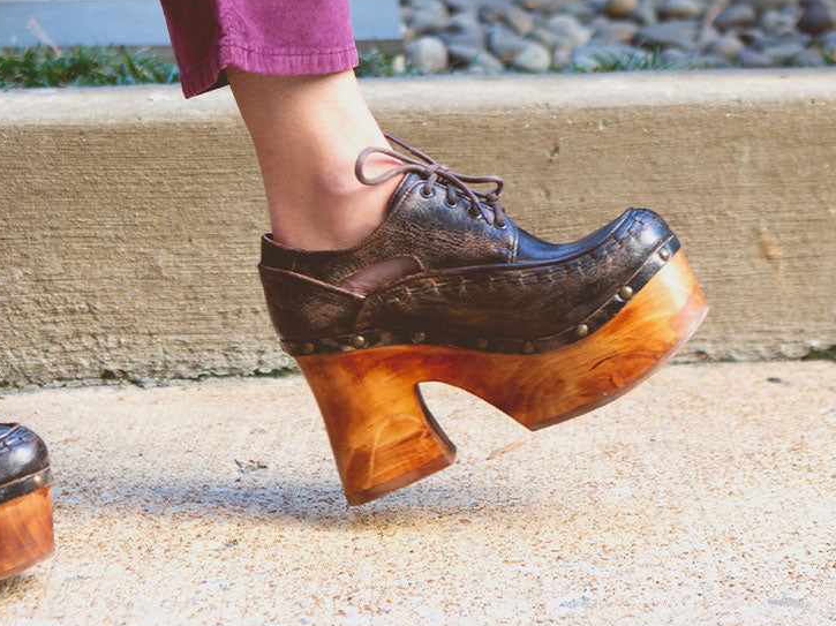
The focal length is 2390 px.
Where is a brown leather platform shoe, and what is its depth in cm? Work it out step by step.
Position in the image: (471, 316)
Edges: (283, 345), (694, 284)
Apparent size = √((694 − 283)² + (345 − 284)²) = 416 px
Real size ≈ 24.5 cm
Distance from the camera = focal length × real size / apparent size = 2390 × 24.5 / 416 = 140.8 cm
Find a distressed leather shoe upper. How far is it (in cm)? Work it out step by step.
Position in the image: (458, 271)
Edges: (263, 284), (675, 249)
Apparent size = √((675 − 263)² + (284 − 249)²) = 413 px
Real size ≈ 24.3 cm
Distance from the camera = focal length × real size / apparent size = 2390 × 24.3 / 413 = 140.6 cm
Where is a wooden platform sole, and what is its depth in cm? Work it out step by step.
Position in the image: (509, 383)
Edges: (330, 435), (703, 316)
Apparent size = √((703 − 330)² + (435 − 316)²) = 392 px
Real size ≈ 23.2 cm
Distance from the camera = focal length × real size / apparent size = 2390 × 23.2 / 392 = 141.4 cm
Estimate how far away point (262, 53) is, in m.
1.394
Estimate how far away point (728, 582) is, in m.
1.351
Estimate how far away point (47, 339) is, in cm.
176.8
